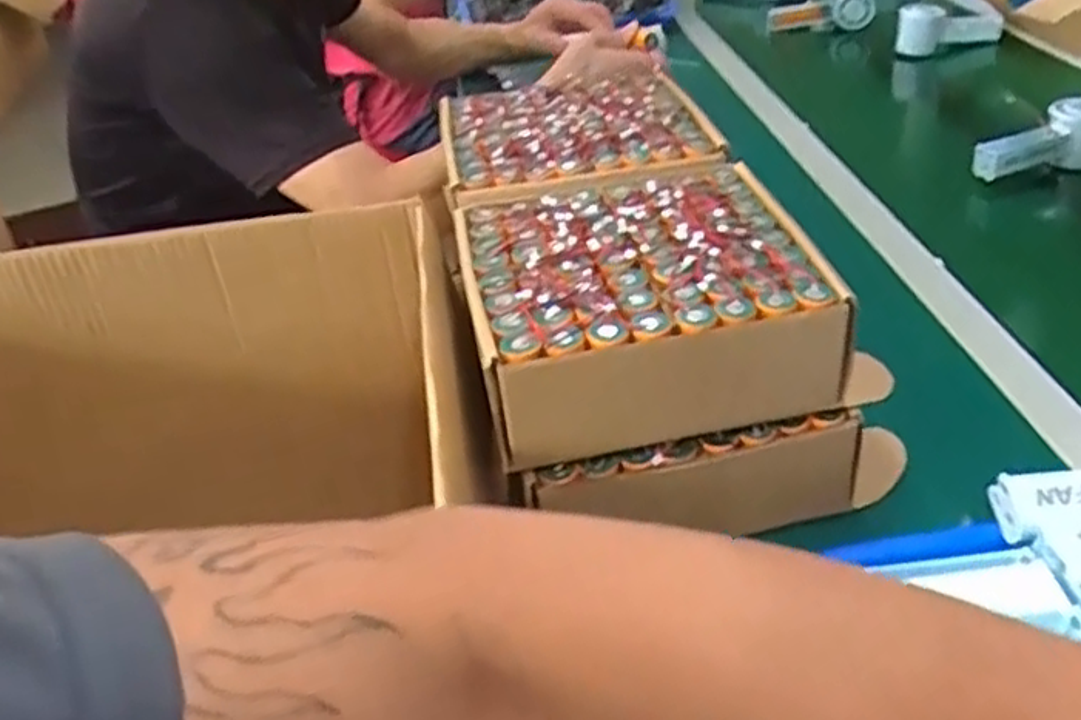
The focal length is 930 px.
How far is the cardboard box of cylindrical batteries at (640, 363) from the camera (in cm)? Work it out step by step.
Endpoints: (482, 363), (850, 289)
True size ≈ 23.1 cm
Size in pixels = √((850 − 482)² + (363 − 289)²) = 375 px
Depth = focal length × true size / size in pixels = 930 × 23.1 / 375 = 57.3 cm
